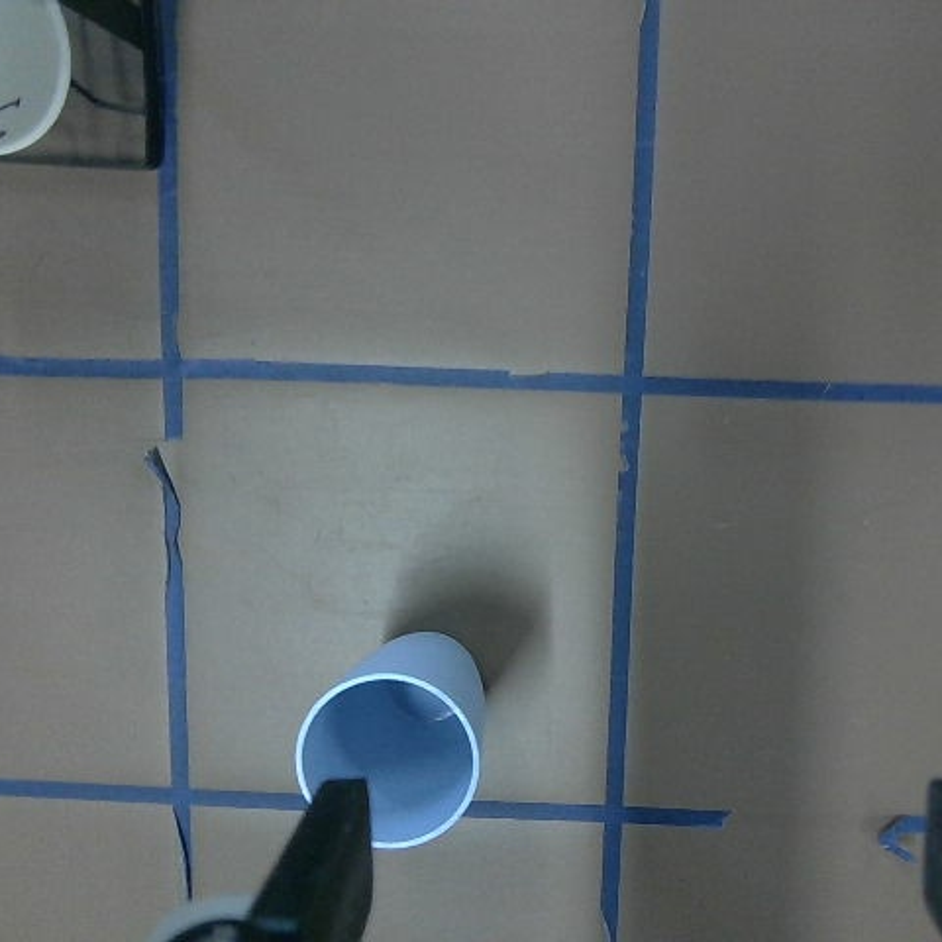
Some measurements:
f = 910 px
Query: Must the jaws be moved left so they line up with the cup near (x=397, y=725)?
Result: yep
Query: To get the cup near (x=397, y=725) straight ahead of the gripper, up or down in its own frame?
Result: down
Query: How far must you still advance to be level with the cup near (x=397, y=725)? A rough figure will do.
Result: about 31 cm
